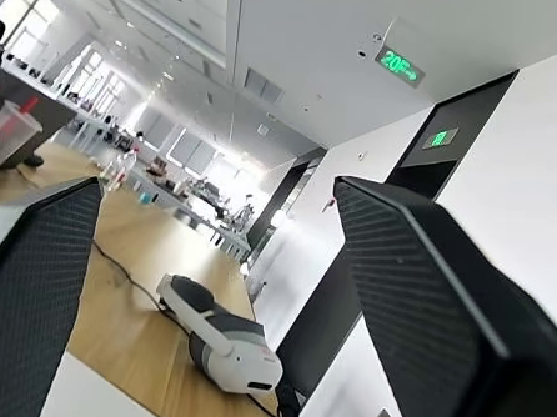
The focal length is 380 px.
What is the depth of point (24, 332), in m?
0.068
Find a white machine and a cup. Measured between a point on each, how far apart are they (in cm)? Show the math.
White machine: at (227, 346), depth ≈ 60.6 cm
Cup: at (10, 127), depth ≈ 76.5 cm
Gap across the image ≈ 56.7 cm
Depth gap = 76.5 − 60.6 = 15.9 cm
Straight-line distance = √(gap across the image² + depth gap²) = √(56.7² + 15.9²) = 58.9 cm
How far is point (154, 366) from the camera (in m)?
0.565
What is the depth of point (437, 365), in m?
0.061
